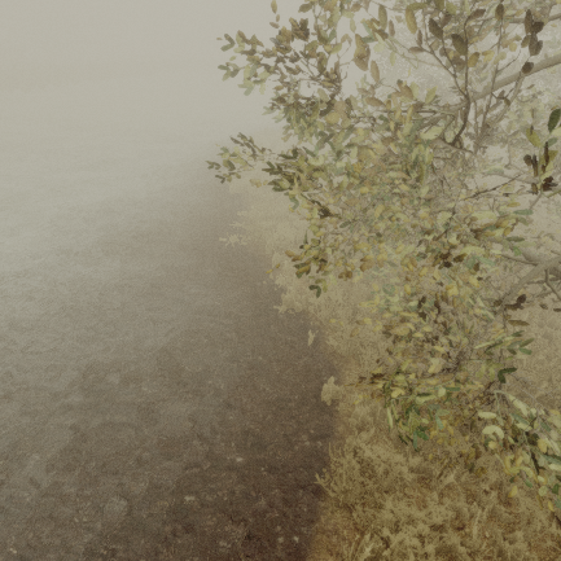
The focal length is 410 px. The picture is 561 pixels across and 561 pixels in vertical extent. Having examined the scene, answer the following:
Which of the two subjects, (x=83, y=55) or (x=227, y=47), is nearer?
(x=227, y=47)

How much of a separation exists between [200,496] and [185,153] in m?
15.5

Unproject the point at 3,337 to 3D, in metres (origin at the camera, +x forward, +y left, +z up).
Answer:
(6.90, 4.72, -0.95)

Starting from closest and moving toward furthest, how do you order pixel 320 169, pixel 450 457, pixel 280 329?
1. pixel 320 169
2. pixel 450 457
3. pixel 280 329

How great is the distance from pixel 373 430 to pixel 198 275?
5.09 m

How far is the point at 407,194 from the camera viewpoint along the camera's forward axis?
3087 millimetres

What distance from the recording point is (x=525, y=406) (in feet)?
12.6

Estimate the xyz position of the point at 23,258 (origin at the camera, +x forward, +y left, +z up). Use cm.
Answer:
(914, 587, 52)

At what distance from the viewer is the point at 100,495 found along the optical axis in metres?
4.85

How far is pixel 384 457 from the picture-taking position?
4.88 metres

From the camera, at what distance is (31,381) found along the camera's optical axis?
6.16 m

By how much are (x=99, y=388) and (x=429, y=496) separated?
4.60 meters

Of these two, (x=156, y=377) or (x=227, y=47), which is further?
(x=156, y=377)

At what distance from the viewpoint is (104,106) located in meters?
27.3

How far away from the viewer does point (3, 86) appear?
28778mm

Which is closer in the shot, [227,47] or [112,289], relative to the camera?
[227,47]

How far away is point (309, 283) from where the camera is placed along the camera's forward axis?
9110 millimetres

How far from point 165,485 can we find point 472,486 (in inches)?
142

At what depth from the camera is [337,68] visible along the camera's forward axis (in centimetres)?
338

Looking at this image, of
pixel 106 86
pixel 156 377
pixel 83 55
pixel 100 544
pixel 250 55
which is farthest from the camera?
pixel 83 55

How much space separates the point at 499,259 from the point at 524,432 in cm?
276
